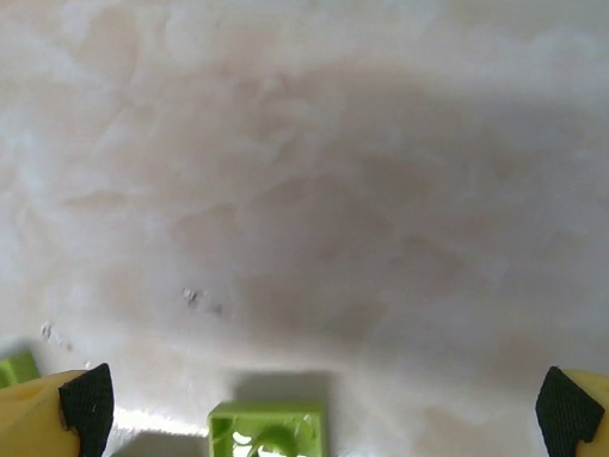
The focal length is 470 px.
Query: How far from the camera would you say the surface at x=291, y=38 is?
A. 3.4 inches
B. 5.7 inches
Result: B
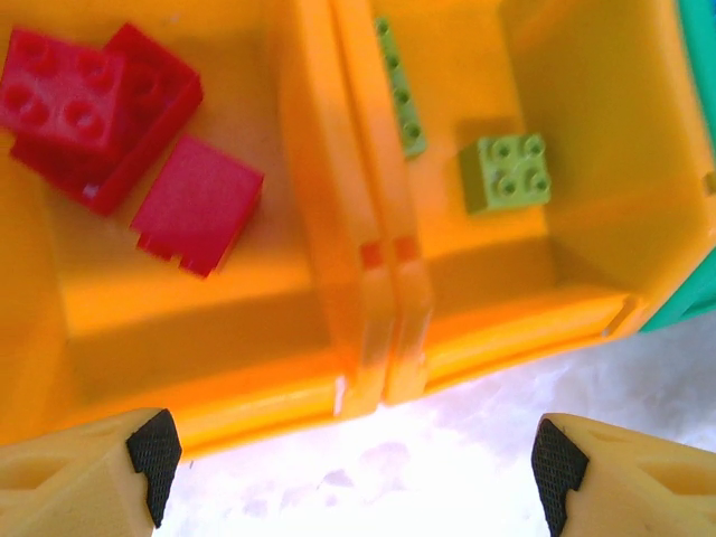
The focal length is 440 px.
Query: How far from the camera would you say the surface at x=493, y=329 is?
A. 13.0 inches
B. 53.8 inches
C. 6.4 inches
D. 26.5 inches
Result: C
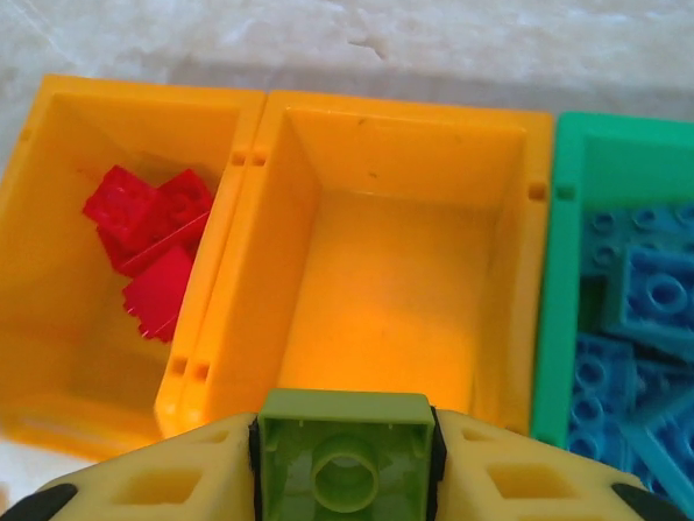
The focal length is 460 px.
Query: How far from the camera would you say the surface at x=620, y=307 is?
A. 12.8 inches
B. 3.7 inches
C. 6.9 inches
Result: C
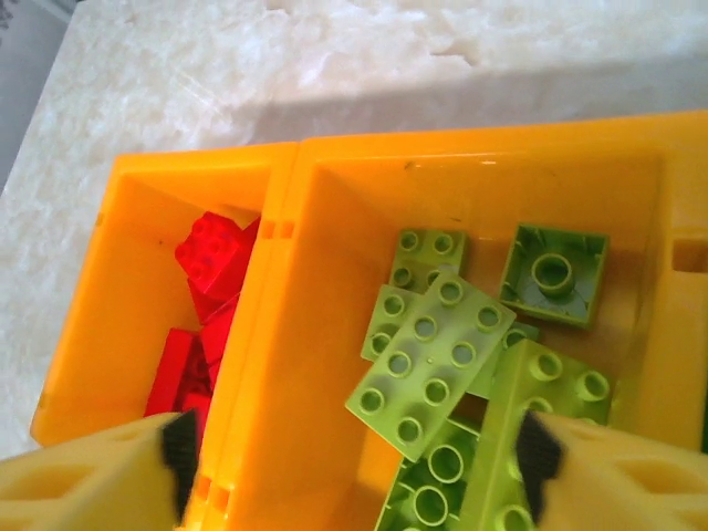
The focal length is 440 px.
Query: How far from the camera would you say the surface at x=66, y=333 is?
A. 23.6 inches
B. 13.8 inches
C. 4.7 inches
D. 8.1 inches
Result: D
